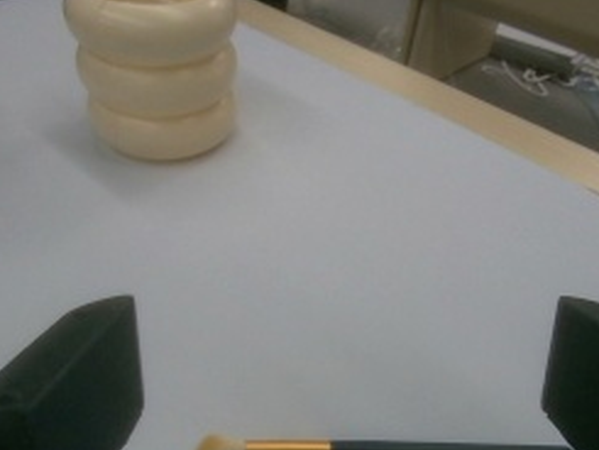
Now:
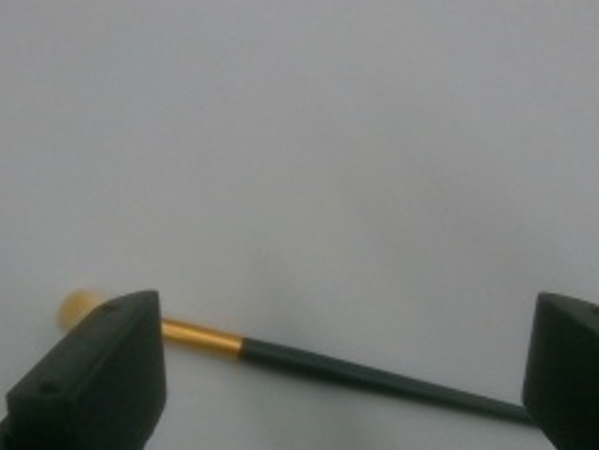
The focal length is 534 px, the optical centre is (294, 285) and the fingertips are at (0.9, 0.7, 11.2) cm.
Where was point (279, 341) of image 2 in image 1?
[357, 438]
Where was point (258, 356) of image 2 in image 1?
out of view
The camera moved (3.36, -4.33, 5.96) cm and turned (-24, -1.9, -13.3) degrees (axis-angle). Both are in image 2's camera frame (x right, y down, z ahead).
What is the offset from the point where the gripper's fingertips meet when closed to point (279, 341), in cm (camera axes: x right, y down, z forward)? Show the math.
Match in image 1: (357, 438)
Lens distortion: small
Without the rotation = (357, 438) rotated by (24, 1.9, 13.3) degrees = (362, 224)
Shift in y = 224 − 341 = -117 px
Pixels from centre = 224 − 285 = -61 px
Depth = (focal length × move down − pixels from centre × move ahead) / shift = (534 × (-4.33) − (-61) × 5.96) / (-117) = (-2312.22 − (-363.56)) / (-117) = -1948.66 / (-117) = 16.7 cm
Right of the camera = (x − centre x) × depth / focal length = (279 − 294) × 16.7 / 534 = -0.5 cm
Down from the camera = (y − centre y) × depth / focal length = (341 − 285) × 16.7 / 534 = 1.8 cm
Offset = (right, down, depth) − fingertips = (-0.5, 1.8, 16.7) − (0.9, 0.7, 11.2) = (-1.4, 1.1, 5.5) cm
Is that point where the fingertips would close? no
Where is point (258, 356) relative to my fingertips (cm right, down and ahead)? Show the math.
Match in image 1: out of view, so can't triangulate
Depth ≈ 16.4 cm
Right of the camera = (x − centre x) × depth / focal length = (258 − 294) × 16.4 / 534 = -1.1 cm
Down from the camera = (y − centre y) × depth / focal length = (356 − 285) × 16.4 / 534 = 2.2 cm
Offset = (right, down, depth) − fingertips = (-1.1, 2.2, 16.4) − (0.9, 0.7, 11.2) = (-2.0, 1.5, 5.2) cm
Is that point where the fingertips would close? no
